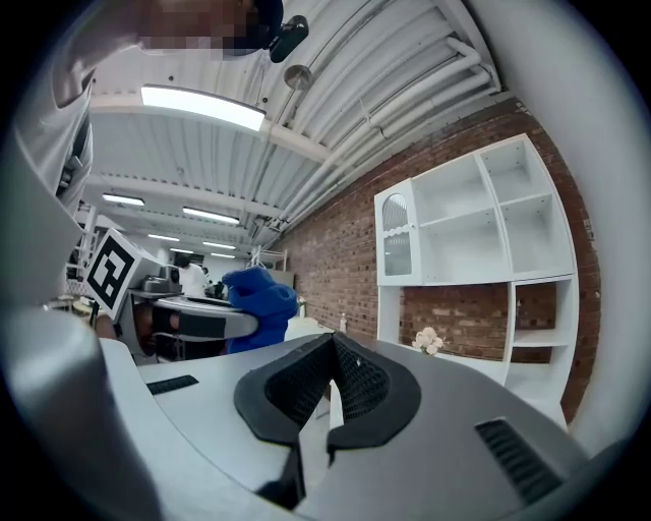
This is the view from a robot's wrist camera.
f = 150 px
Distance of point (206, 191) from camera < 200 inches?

yes

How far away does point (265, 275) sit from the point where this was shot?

around 141 millimeters

